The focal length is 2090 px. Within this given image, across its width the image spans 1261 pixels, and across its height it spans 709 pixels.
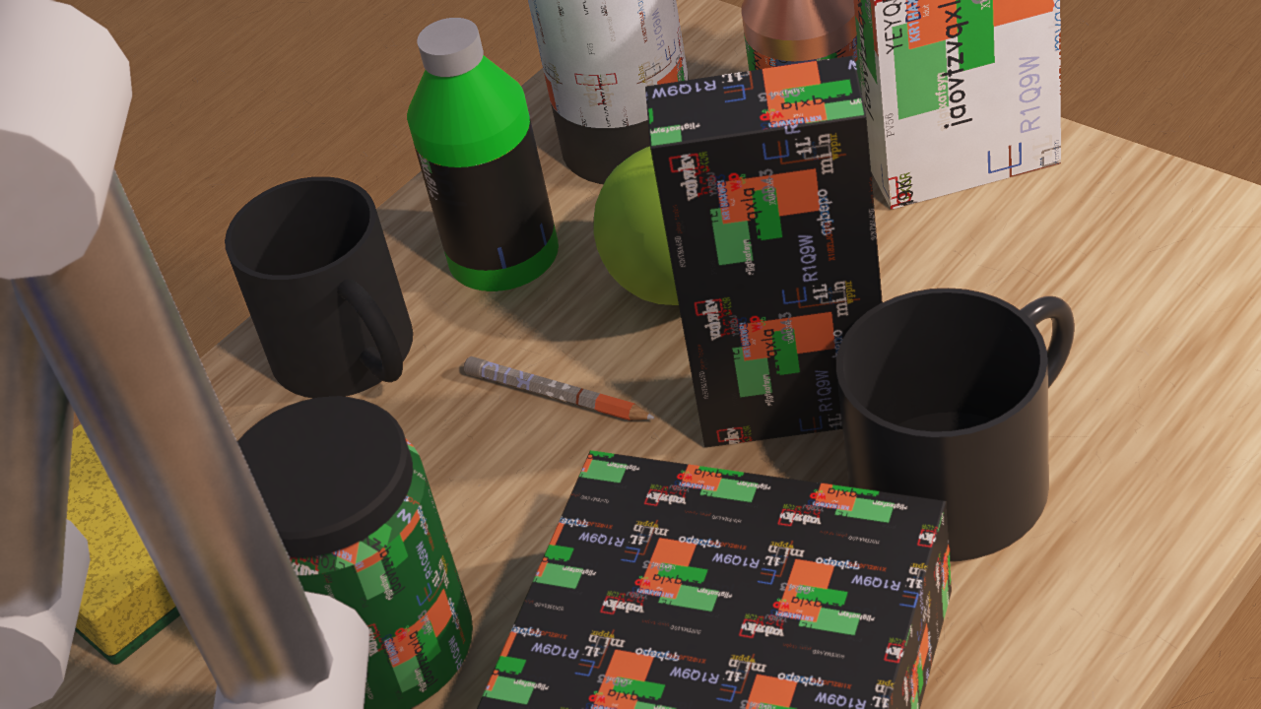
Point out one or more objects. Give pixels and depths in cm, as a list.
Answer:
- bottle [480, 162]: 102.7 cm
- mug [330, 303]: 100.5 cm

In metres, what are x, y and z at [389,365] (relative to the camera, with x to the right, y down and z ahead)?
(-0.115, 0.005, 0.999)

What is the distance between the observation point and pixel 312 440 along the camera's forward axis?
0.852m

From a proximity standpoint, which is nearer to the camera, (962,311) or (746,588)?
(746,588)

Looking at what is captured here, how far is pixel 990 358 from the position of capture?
36.96 inches

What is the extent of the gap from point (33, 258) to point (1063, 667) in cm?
47.7

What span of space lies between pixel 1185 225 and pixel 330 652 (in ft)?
1.672

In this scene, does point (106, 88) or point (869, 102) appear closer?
point (106, 88)

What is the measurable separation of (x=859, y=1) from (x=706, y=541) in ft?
1.010

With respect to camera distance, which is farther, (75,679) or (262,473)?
(75,679)

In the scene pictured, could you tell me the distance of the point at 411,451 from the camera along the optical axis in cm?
86.4

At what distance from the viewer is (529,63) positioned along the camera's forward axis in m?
2.707

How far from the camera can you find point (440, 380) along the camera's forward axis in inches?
41.15

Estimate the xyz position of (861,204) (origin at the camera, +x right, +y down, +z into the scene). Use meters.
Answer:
(0.098, -0.064, 0.884)

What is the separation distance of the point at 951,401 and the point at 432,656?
269 mm

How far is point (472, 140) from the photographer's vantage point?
101.7cm

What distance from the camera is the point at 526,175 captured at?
1.049 meters

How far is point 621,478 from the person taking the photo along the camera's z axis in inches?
35.33
